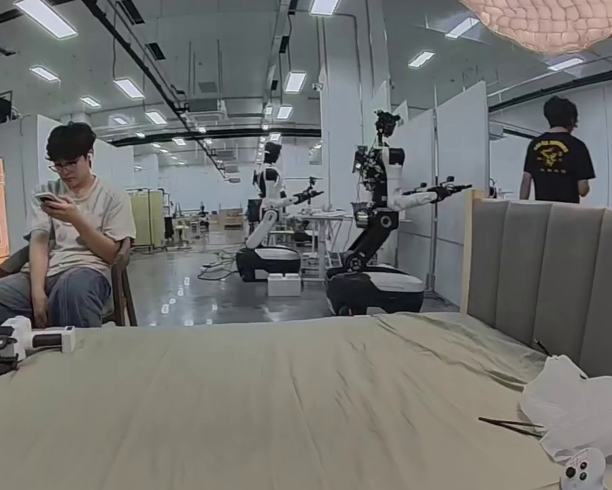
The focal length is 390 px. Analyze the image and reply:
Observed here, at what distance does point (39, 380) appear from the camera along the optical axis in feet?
2.010

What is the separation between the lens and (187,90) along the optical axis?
790.5 cm

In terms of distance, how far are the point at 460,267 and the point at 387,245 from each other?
1523 millimetres

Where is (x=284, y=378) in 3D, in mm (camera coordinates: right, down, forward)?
(-37, 242, 676)

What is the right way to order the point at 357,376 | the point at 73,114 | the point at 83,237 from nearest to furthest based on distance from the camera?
the point at 357,376
the point at 83,237
the point at 73,114

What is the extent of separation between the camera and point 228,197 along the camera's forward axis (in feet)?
25.198

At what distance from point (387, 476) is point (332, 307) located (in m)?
2.417

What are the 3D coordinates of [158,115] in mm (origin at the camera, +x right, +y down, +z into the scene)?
(-2912, -2825, 7500)

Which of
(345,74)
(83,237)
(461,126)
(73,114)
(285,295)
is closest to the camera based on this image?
(83,237)

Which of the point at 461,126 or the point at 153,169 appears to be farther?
the point at 153,169

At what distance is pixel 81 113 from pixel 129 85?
1.353m

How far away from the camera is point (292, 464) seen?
0.421m

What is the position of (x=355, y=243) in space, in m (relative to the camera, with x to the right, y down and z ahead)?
(0.368, -0.015, 2.913)

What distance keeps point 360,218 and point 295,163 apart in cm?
506.6

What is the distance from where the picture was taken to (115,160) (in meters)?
7.323

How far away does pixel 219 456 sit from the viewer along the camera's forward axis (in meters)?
0.427

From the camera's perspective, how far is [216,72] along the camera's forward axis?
7745 millimetres

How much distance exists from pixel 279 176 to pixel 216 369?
11.976ft

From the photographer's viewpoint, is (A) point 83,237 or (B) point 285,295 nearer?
(A) point 83,237

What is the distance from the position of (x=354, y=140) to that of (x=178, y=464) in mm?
6157

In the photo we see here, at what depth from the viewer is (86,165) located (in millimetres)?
1511

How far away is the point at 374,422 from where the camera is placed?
525mm

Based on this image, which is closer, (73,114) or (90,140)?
(90,140)
